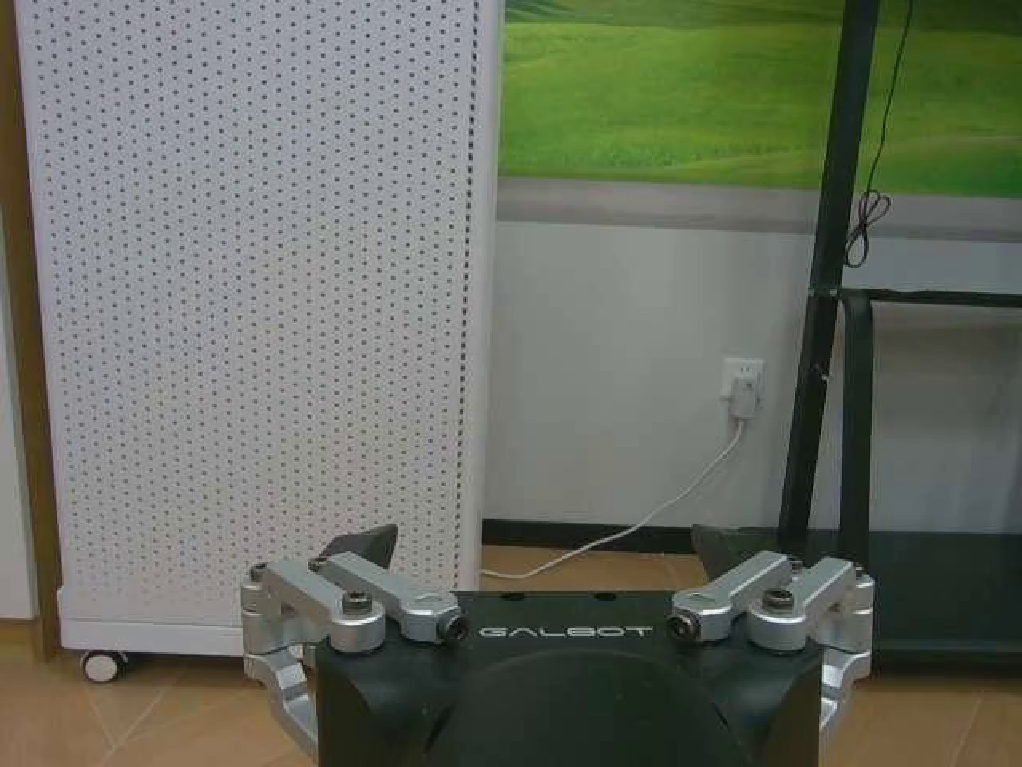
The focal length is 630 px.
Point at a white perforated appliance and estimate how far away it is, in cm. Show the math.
Position in the image: (248, 304)
Edges: (43, 327), (484, 327)
Size in pixels = 484 - 43 = 441 px
Actual size ≈ 54.4 cm
Distance from the camera = focal length · actual size / size in pixels = 630 · 54.4 / 441 = 77.7 cm
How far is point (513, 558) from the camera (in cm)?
131.2
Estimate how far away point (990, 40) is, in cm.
118.3
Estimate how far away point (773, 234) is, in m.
1.25
